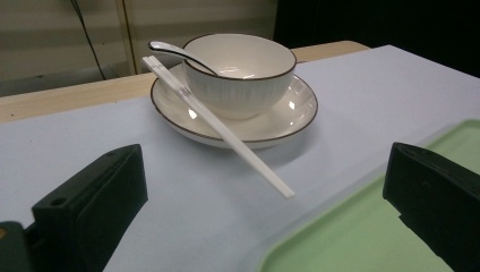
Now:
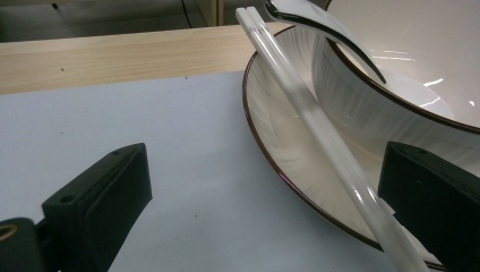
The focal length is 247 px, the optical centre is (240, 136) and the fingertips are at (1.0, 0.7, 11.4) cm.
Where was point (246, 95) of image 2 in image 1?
[152, 97]
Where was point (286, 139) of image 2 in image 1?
[183, 118]
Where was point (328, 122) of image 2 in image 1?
[197, 100]
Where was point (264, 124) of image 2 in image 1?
[168, 112]
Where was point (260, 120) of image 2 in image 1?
[165, 110]
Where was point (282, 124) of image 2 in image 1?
[178, 112]
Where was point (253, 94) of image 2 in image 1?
[158, 98]
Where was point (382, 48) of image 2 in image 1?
[223, 66]
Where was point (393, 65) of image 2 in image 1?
[230, 73]
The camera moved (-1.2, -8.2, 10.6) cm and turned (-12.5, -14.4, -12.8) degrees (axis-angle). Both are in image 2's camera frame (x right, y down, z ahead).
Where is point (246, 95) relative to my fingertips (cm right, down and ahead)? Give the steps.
In image 1: (152, 97)
Lens distortion: small
Without the rotation = (152, 97) rotated by (12.5, 14.4, 12.8) degrees = (231, 30)
Parallax in y = 30 - 95 = -65 px
Pixels from centre = 30 - 136 = -106 px
Depth = (focal length * move down - pixels from centre * move ahead) / parallax = (247 * (-8.2) - (-106) * 10.6) / (-65) = (-2025.4 - (-1123.6)) / (-65) = -901.8 / (-65) = 13.9 cm
Right of the camera = (x - centre x) * depth / focal length = (246 - 240) * 13.9 / 247 = 0.3 cm
Down from the camera = (y - centre y) * depth / focal length = (95 - 136) * 13.9 / 247 = -2.3 cm
Offset = (right, down, depth) - fingertips = (0.3, -2.3, 13.9) - (1.0, 0.7, 11.4) = (-0.7, -3.0, 2.5) cm
Between the fingers? no
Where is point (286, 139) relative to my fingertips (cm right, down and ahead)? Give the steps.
In image 1: (183, 118)
Lens distortion: small
Without the rotation = (183, 118) rotated by (12.5, 14.4, 12.8) degrees = (256, 58)
Parallax in y = 58 - 139 = -81 px
Pixels from centre = 58 - 136 = -78 px
Depth = (focal length * move down - pixels from centre * move ahead) / parallax = (247 * (-8.2) - (-78) * 10.6) / (-81) = (-2025.4 - (-826.8)) / (-81) = -1198.6 / (-81) = 14.8 cm
Right of the camera = (x - centre x) * depth / focal length = (286 - 240) * 14.8 / 247 = 2.8 cm
Down from the camera = (y - centre y) * depth / focal length = (139 - 136) * 14.8 / 247 = 0.2 cm
Offset = (right, down, depth) - fingertips = (2.8, 0.2, 14.8) - (1.0, 0.7, 11.4) = (1.8, -0.5, 3.4) cm
Between the fingers? no
